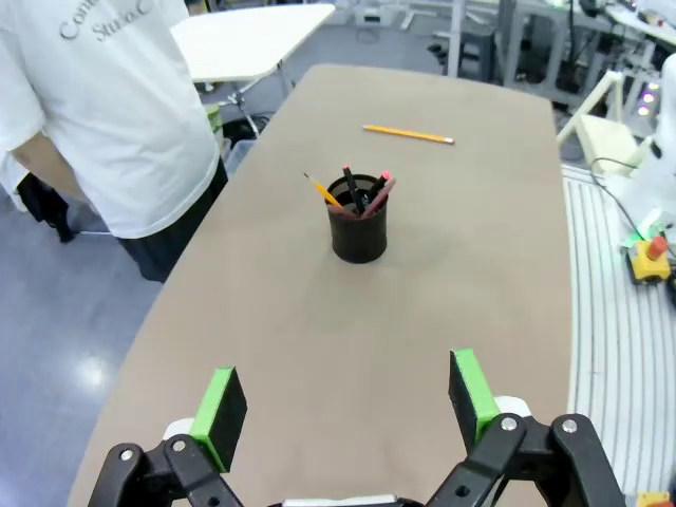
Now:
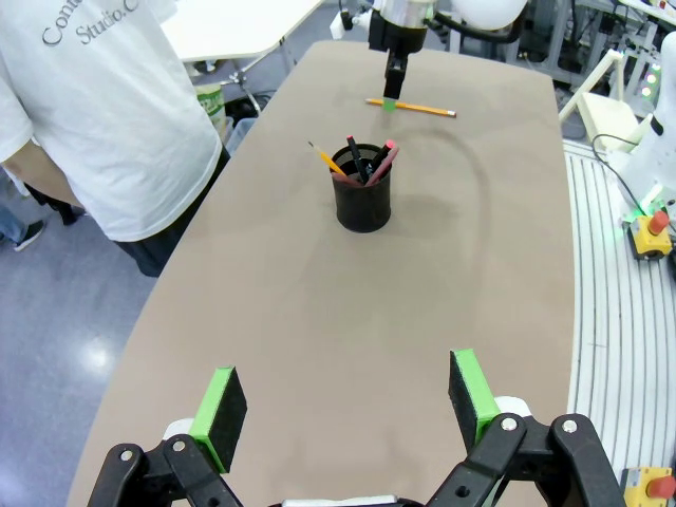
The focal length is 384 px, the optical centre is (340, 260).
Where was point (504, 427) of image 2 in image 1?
on the gripper
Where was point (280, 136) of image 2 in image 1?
[276, 163]
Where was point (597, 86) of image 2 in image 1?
[595, 107]
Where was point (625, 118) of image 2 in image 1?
[624, 140]
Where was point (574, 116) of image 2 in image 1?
[572, 138]
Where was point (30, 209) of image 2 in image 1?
[27, 225]
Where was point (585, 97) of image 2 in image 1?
[583, 120]
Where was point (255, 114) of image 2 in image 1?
[252, 136]
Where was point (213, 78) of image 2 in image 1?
[212, 99]
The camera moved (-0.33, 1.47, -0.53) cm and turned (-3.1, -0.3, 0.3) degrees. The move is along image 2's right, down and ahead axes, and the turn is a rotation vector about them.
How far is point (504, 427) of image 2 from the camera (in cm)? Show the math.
Same point in image 1: it moves with the camera, so can't triangulate
Depth ≈ 9.3 cm
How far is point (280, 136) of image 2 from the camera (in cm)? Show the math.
Same point in image 1: (276, 163)
Lens distortion: small
With the camera's turn undone = (276, 163) rotated by (3.1, 0.3, -0.3) degrees = (277, 141)
Parallax in y = 141 − 136 = 5 px, too small to triangulate
Depth ≈ 69.0 cm
